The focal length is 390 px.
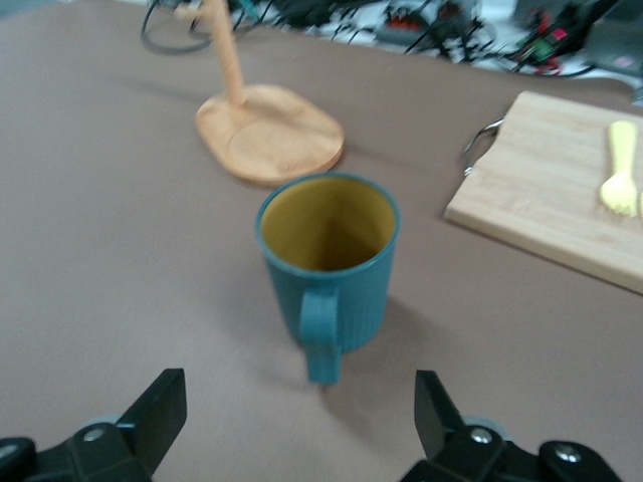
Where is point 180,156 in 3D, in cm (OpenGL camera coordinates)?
(-16.4, 10.2, -44.2)

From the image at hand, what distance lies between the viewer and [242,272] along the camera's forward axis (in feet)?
1.06

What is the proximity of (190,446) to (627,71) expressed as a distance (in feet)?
2.23

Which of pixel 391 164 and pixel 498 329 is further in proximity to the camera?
pixel 391 164

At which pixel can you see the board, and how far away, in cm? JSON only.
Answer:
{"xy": [563, 206], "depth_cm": 33.1}

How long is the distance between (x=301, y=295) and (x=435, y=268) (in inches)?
5.77

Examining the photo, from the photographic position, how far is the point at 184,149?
45.1 centimetres

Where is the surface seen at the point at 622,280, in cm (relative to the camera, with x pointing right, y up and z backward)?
(22.3, -2.7, -28.9)

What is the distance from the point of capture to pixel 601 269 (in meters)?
0.29

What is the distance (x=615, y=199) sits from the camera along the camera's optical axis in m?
0.33

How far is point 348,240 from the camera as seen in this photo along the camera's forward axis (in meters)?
0.28

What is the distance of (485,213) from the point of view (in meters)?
0.33

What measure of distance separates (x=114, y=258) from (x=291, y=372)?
0.20 metres

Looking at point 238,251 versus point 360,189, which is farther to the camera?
point 238,251

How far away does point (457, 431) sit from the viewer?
11.0 cm

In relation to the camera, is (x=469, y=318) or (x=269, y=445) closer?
(x=269, y=445)

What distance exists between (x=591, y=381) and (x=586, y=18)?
0.58m

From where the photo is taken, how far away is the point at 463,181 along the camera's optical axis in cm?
38.7

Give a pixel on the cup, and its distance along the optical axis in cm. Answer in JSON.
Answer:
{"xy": [332, 262], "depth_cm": 29.8}
